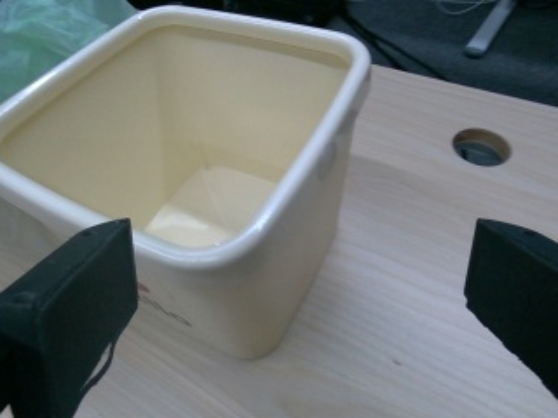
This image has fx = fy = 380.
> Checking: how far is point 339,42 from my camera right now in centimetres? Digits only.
20.9
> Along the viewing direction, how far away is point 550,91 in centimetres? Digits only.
135.2
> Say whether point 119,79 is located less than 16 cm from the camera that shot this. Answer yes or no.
no
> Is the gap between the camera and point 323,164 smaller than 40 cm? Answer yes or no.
yes
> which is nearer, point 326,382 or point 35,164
point 35,164
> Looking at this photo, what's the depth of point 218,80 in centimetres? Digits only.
25.8
